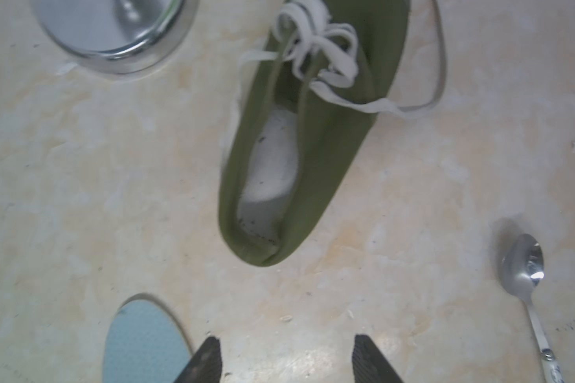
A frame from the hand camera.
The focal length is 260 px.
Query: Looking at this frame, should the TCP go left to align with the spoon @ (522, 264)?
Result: No
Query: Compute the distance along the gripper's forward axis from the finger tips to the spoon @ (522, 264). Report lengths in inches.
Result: I'd say 4.1 inches.
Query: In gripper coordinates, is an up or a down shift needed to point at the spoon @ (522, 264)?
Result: Shift down.
